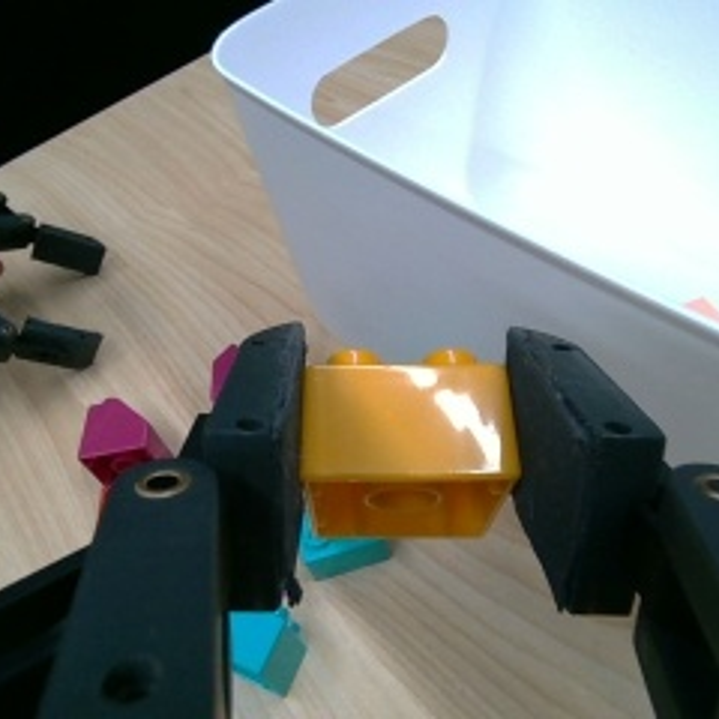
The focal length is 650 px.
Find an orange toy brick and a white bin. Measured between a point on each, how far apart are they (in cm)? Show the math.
Orange toy brick: at (402, 447), depth ≈ 9.7 cm
White bin: at (621, 301), depth ≈ 12.9 cm
Difference across the image ≈ 5.2 cm
Depth difference = 12.9 − 9.7 = 3.2 cm
Distance = √(difference across the image² + depth difference²) = √(5.2² + 3.2²) = 6.1 cm
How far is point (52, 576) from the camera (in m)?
0.068
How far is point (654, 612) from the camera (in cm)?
7.3
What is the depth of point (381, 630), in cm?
23.8
